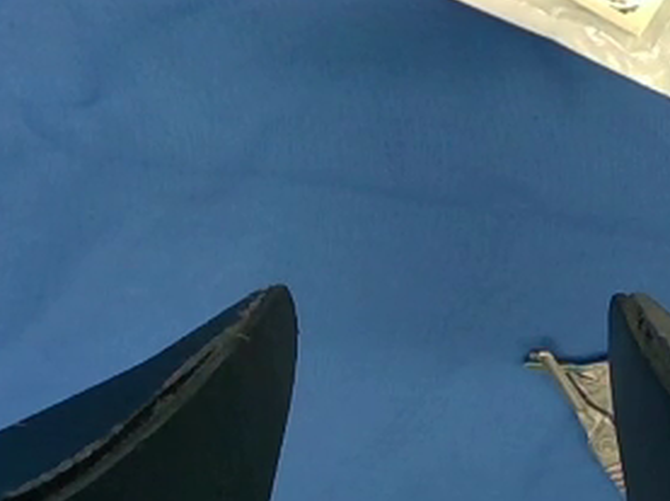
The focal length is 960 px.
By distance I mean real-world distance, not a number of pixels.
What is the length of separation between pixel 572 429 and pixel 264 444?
0.510 ft

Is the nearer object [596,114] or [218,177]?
[596,114]

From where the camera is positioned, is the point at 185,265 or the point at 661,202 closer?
the point at 661,202

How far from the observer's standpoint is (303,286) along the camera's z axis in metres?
0.258

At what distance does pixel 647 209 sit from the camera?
0.236 m

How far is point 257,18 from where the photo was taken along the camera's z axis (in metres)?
0.228

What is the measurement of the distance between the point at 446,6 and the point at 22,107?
0.107 m

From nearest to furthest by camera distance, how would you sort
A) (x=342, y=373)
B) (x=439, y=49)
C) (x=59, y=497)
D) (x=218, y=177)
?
(x=59, y=497) < (x=439, y=49) < (x=218, y=177) < (x=342, y=373)

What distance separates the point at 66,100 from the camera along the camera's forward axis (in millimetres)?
243

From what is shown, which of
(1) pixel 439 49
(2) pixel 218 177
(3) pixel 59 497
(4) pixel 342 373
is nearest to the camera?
(3) pixel 59 497

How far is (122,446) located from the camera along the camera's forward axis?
90mm

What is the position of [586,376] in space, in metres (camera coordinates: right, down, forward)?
(0.070, 0.035, 0.260)

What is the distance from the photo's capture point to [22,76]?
24.2 centimetres

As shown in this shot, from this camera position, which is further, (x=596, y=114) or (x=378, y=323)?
(x=378, y=323)

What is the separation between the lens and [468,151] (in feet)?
0.772

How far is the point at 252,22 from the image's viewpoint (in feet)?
0.749

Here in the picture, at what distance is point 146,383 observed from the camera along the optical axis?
0.351 feet

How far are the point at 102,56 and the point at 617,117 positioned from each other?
0.412 feet

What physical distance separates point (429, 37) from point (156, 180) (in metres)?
0.079

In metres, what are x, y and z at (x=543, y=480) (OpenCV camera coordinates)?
(0.061, 0.068, 0.277)

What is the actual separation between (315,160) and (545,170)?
5.8 centimetres

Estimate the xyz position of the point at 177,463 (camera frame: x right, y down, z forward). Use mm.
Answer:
(-15, 21, 101)

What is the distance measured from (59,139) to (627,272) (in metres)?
0.149
